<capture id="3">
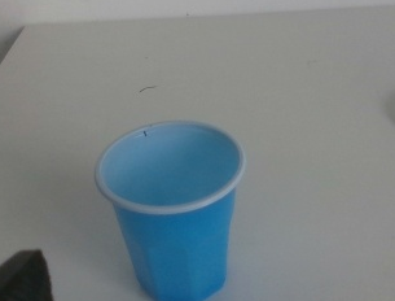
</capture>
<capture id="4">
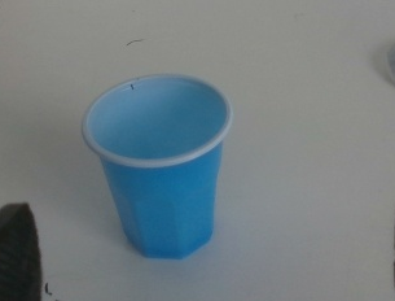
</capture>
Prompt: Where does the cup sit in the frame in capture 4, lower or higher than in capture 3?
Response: higher

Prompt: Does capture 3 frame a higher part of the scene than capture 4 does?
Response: yes

